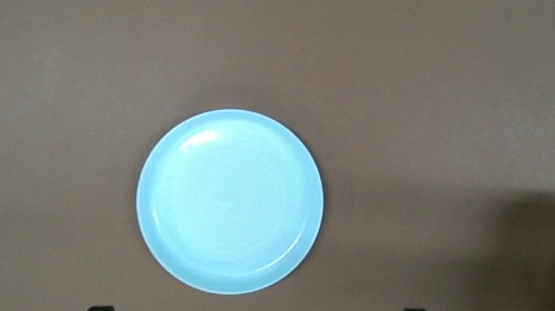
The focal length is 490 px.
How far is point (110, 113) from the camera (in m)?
0.497
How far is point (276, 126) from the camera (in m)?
0.488
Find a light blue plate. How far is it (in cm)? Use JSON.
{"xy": [230, 194], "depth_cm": 49.9}
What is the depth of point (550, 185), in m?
0.516
